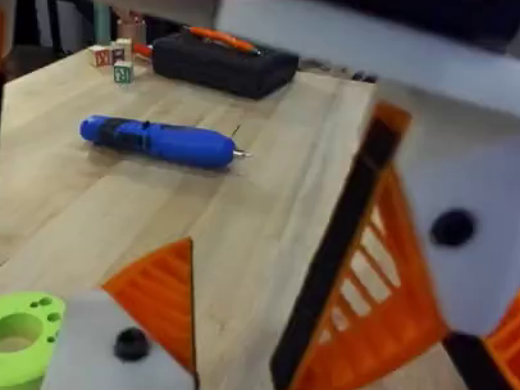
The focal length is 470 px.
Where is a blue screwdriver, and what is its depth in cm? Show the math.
Position in the image: (158, 141)
Edges: (158, 159), (164, 124)
Size in pixels = sqrt((164 - 158)^2 + (159 - 124)^2) = 36 px
Real size: about 4.5 cm
Distance from the camera = focal length * real size / size in pixels = 470 * 4.5 / 36 = 58.8 cm
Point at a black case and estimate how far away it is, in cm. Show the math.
Position in the image: (222, 60)
Edges: (152, 53), (289, 79)
Size in pixels = sqrt((289 - 152)^2 + (79 - 53)^2) = 139 px
Real size: about 25.9 cm
Distance from the camera = focal length * real size / size in pixels = 470 * 25.9 / 139 = 87.6 cm
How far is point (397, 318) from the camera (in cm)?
15.4
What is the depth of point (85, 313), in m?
0.12
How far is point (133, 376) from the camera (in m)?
0.10
